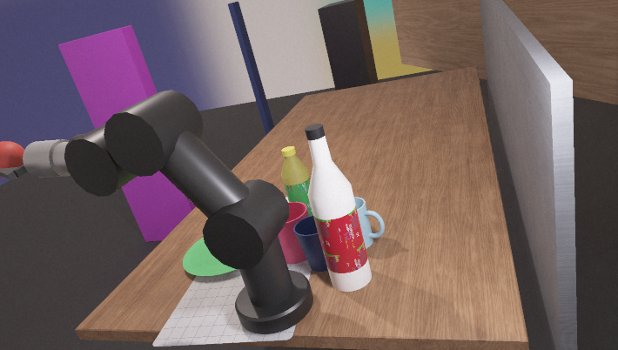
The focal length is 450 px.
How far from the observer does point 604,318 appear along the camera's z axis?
1455 mm

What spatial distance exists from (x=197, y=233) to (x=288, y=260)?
344 millimetres

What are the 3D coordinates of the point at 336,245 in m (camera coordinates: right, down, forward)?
(0.047, 0.121, 0.771)

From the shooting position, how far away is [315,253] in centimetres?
85.9

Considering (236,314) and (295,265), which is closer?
(236,314)

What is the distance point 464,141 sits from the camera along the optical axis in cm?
129.1

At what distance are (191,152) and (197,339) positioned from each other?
1.095ft

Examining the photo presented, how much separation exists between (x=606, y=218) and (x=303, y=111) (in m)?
1.375

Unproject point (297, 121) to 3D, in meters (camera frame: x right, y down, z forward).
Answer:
(-0.049, -0.226, 1.907)

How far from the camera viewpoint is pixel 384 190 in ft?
3.723

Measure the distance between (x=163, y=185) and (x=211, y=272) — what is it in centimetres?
172.2

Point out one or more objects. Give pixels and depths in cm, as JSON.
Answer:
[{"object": "bottle", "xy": [336, 218], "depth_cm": 74.9}]

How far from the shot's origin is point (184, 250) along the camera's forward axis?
1101 millimetres

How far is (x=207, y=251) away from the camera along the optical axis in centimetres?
106.0

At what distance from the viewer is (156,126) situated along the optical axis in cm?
65.5

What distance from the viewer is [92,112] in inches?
97.09

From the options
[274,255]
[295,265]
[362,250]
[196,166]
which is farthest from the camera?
[295,265]

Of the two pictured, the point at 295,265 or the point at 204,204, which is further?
the point at 295,265
